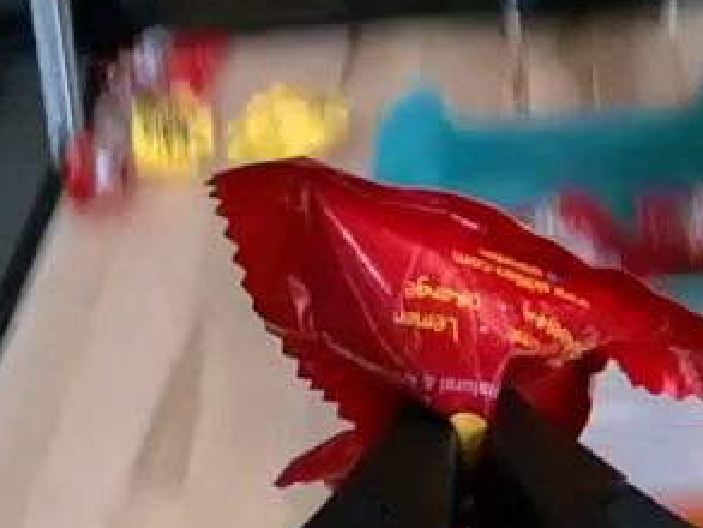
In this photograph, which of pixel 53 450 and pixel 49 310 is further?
pixel 49 310

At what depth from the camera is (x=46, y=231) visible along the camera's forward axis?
0.525 meters

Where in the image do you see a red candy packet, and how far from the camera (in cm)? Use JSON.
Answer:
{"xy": [452, 308], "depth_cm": 9.9}

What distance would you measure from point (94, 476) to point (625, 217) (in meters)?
0.317

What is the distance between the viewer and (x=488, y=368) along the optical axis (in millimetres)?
97

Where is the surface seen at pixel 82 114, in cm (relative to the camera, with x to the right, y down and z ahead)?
(-19.5, -10.9, 58.1)

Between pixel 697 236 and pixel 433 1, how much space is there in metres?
0.268

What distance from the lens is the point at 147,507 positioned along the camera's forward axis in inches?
15.42

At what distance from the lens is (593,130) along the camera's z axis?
0.431m

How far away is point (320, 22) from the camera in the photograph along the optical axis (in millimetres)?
593

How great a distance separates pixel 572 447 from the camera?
82 mm

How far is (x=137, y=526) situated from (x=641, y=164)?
1.094ft

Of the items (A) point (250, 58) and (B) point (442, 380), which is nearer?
(B) point (442, 380)

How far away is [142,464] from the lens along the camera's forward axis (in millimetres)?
407

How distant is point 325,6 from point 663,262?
12.84 inches

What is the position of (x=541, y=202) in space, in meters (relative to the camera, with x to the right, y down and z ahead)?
(0.110, -0.035, 0.445)

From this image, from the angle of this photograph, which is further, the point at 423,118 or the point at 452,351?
the point at 423,118

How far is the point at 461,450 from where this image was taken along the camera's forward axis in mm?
87
